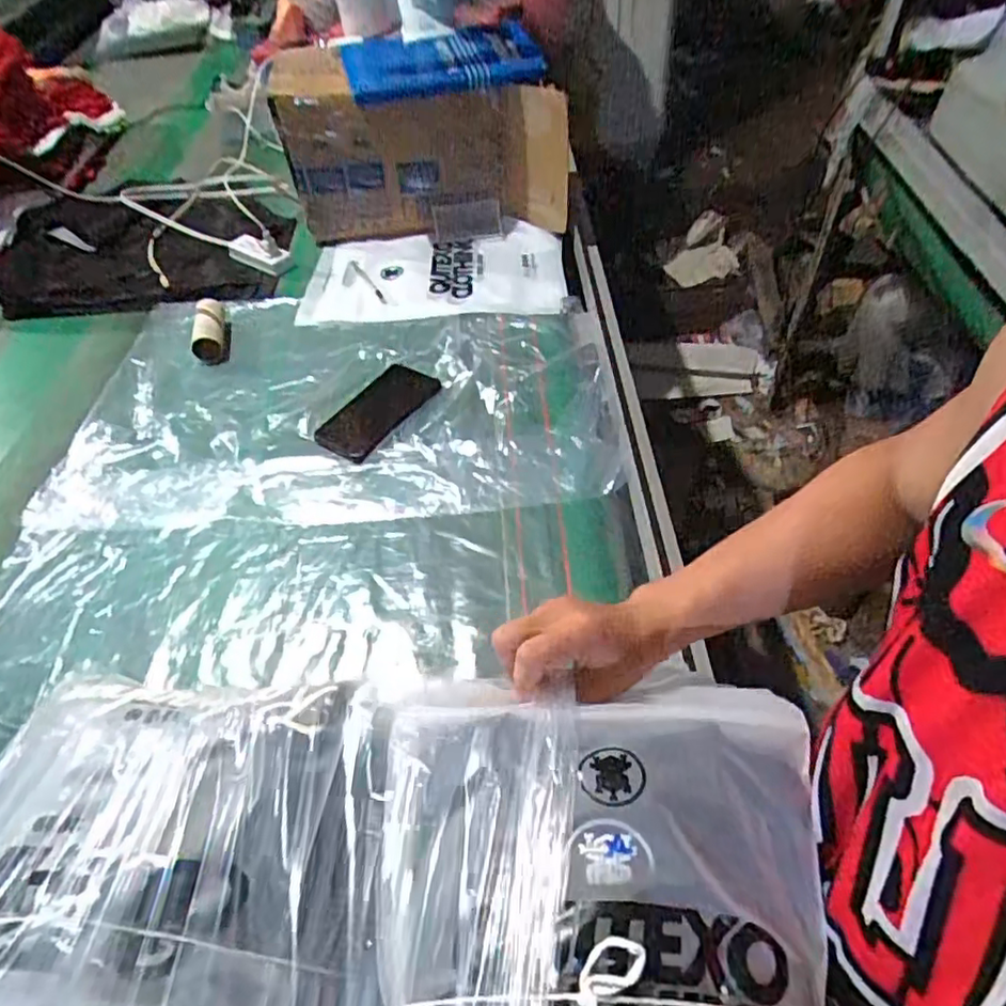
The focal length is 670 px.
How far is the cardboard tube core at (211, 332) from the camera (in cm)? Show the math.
Edge pixels: (209, 299), (209, 365)
True size across the view ≈ 9.3 cm
Size in the image = 365 - 299 = 66 px
Depth = focal length * true size / size in the image = 670 * 9.3 / 66 = 94.4 cm
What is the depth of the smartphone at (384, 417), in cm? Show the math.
Edge pixels: (332, 453), (420, 372)
True size across the view ≈ 15.0 cm
Size in the image = sqrt((420 - 332)^2 + (453 - 372)^2) = 120 px
Depth = focal length * true size / size in the image = 670 * 15.0 / 120 = 83.8 cm
